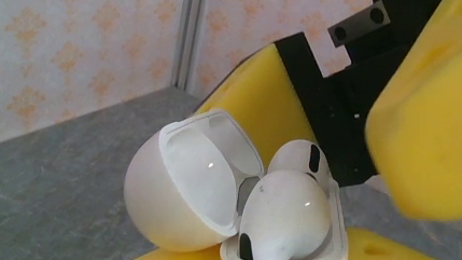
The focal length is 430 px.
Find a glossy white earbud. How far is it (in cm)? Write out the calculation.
Pixel: (285, 215)
Endpoints: (242, 217), (330, 217)
Apparent size = 330 - 242 = 88 px
Physical size ~ 1.5 cm
Depth = focal length * physical size / apparent size = 430 * 1.5 / 88 = 7.3 cm
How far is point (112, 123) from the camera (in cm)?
72.8
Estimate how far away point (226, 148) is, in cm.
9.2
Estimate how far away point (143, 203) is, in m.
0.066
